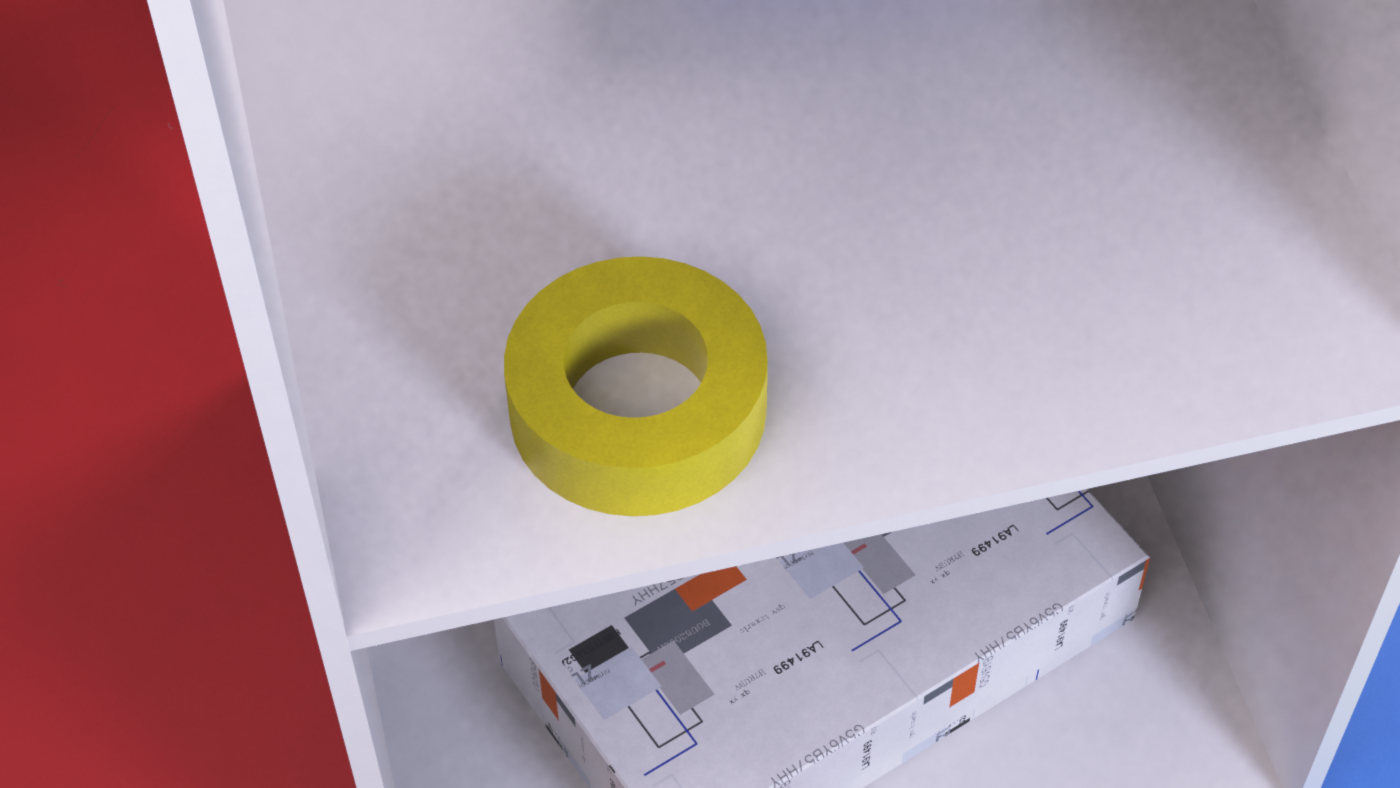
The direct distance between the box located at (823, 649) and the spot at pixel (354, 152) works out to 22 cm.
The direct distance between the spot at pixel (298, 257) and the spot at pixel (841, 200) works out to 13 cm.
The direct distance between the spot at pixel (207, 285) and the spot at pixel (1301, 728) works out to 40 cm.
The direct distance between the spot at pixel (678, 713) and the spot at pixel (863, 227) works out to 18 cm.
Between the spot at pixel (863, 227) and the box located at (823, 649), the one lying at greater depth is the box located at (823, 649).
